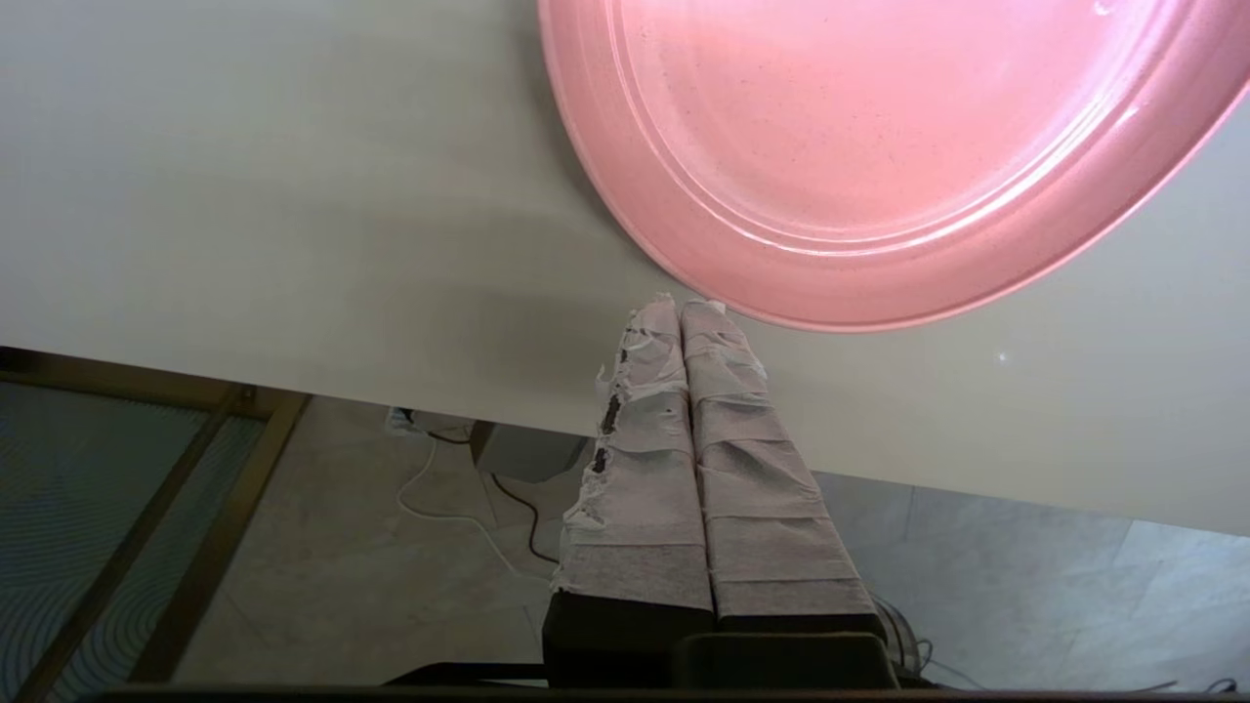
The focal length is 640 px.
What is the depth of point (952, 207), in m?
0.207
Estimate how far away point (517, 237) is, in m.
0.202
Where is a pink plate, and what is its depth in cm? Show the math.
Location: (861, 157)
Edge pixels: (584, 165), (1178, 165)
Span in the image = 1178 - 584 = 594 px
Real span: about 17.5 cm
Distance from the camera = focal length * real span / span in the image = 640 * 17.5 / 594 = 18.9 cm
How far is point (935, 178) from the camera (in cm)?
20.2
